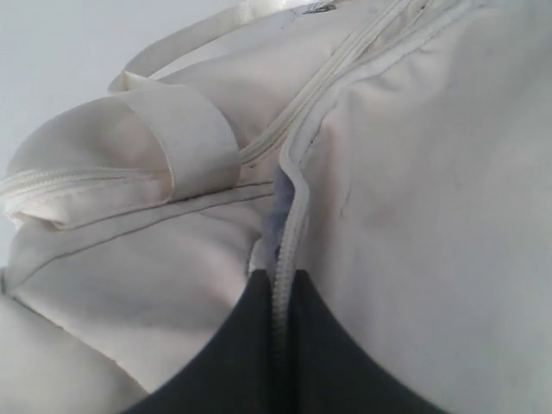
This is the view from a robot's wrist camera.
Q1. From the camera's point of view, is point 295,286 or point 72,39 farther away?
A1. point 72,39

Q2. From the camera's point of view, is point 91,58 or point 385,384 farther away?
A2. point 91,58

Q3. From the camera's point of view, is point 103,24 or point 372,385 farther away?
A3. point 103,24

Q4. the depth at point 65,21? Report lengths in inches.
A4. 15.2

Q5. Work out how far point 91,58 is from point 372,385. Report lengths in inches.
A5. 15.3

